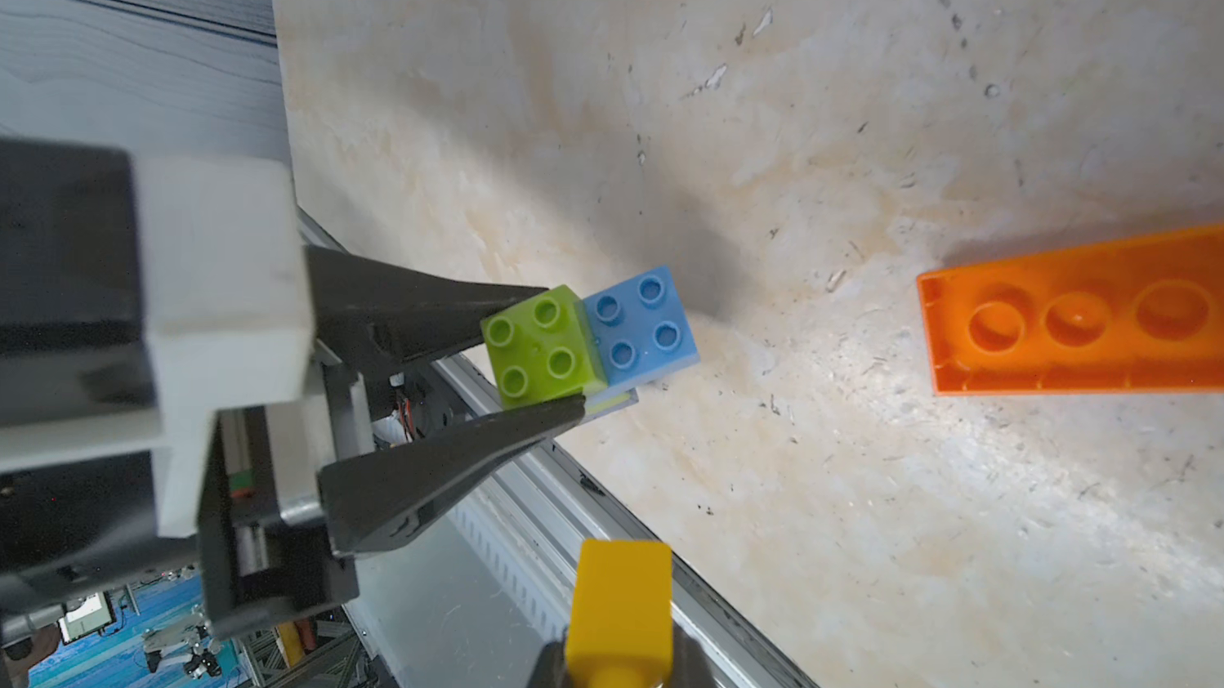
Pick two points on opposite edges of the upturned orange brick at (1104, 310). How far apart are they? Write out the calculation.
True span ≈ 3.2 cm
Edges: (1100, 243), (1111, 393)
Apparent span = √((1111 − 1100)² + (393 − 243)²) = 150 px
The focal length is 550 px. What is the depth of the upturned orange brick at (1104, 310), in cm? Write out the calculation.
Depth = focal length × true span ÷ apparent span = 550 × 3.2 ÷ 150 = 11.7 cm
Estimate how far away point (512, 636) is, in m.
0.402
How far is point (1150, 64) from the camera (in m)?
0.117
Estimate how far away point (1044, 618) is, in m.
0.157
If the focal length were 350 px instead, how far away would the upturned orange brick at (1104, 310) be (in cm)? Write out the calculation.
Depth = focal length × true span ÷ apparent span = 350 × 3.2 ÷ 150 = 7.5 cm
